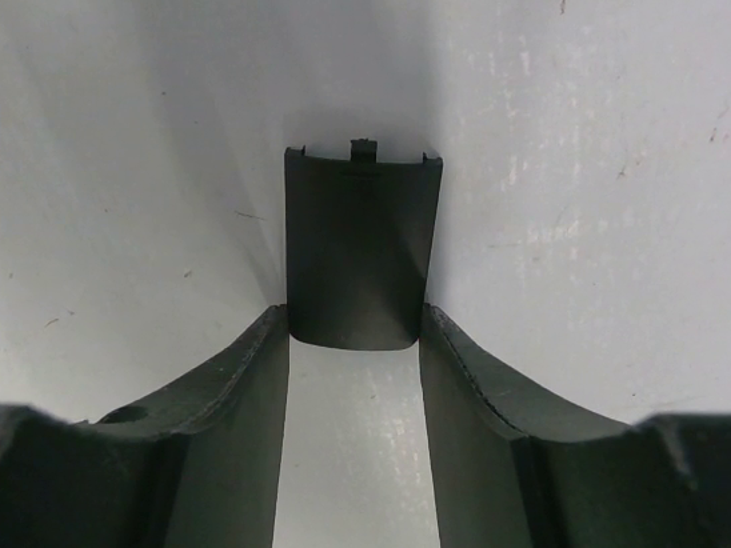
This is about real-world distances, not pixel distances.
[INFO] distance from pixel [676, 380] to pixel [318, 239]: 12 centimeters
[INFO] pixel [408, 380] depth: 16 centimeters
[INFO] estimated depth of pixel [134, 148]: 13 centimeters
[INFO] pixel [420, 404] distance to camera: 17 centimeters
[INFO] distance pixel [718, 195] to pixel [251, 132]: 11 centimeters
